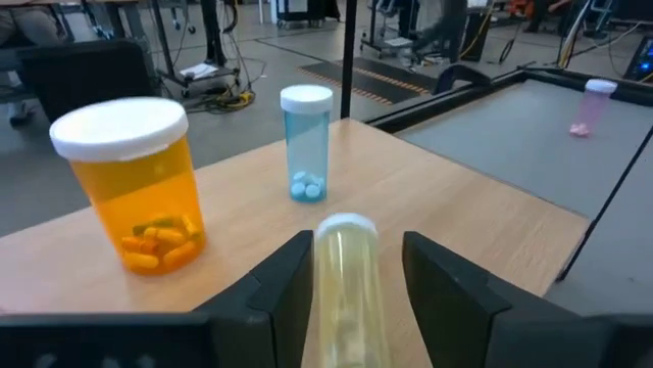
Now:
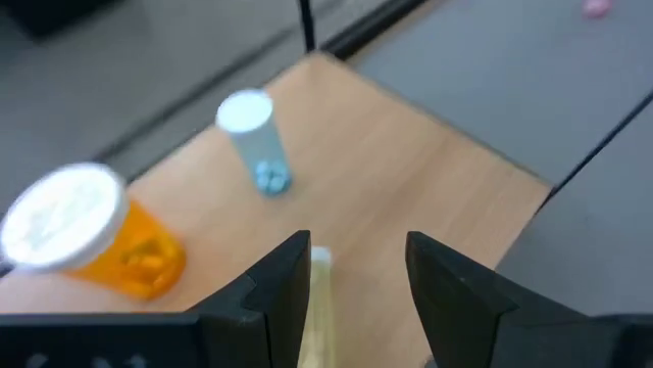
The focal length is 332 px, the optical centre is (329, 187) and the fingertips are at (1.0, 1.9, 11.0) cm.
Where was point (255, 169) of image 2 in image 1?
[293, 176]
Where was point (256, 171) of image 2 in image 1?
[294, 177]
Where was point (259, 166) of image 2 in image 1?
[298, 174]
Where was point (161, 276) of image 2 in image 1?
[175, 251]
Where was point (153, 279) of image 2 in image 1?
[164, 253]
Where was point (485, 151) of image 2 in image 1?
[516, 189]
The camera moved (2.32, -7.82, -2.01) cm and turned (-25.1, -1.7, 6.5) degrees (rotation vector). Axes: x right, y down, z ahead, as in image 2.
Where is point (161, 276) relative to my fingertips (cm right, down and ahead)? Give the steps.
In image 1: (175, 251)
Lens distortion: small
Corrected for the turn = (175, 251) rotated by (25.1, 1.7, -6.5) degrees = (186, 120)
Disparity in y = 120 - 276 = -156 px
Pixels from centre = 120 - 187 = -67 px
Depth = (focal length * move down - pixels from centre * move ahead) / disparity = (332 * (-7.82) - (-67) * (-2.01)) / (-156) = (-2596.24 - 134.67) / (-156) = -2730.91 / (-156) = 17.5 cm
Right of the camera = (x - centre x) * depth / focal length = (161 - 329) * 17.5 / 332 = -8.9 cm
Down from the camera = (y - centre y) * depth / focal length = (276 - 187) * 17.5 / 332 = 4.7 cm
Offset = (right, down, depth) - fingertips = (-8.9, 4.7, 17.5) - (1.0, 1.9, 11.0) = (-9.9, 2.8, 6.5) cm
If I closed now, would that point be between the fingertips? no
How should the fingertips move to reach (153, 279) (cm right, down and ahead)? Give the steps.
In image 1: (164, 253)
Lens distortion: small
Corrected for the turn = (164, 253) rotated by (25.1, 1.7, -6.5) degrees = (177, 123)
Disparity in y = 123 - 279 = -156 px
Pixels from centre = 123 - 187 = -64 px
Depth = (focal length * move down - pixels from centre * move ahead) / disparity = (332 * (-7.82) - (-64) * (-2.01)) / (-156) = (-2596.24 - 128.64) / (-156) = -2724.88 / (-156) = 17.5 cm
Right of the camera = (x - centre x) * depth / focal length = (153 - 329) * 17.5 / 332 = -9.3 cm
Down from the camera = (y - centre y) * depth / focal length = (279 - 187) * 17.5 / 332 = 4.8 cm
Offset = (right, down, depth) - fingertips = (-9.3, 4.8, 17.5) - (1.0, 1.9, 11.0) = (-10.3, 2.9, 6.5) cm
If I closed now, would that point be between the fingertips? no
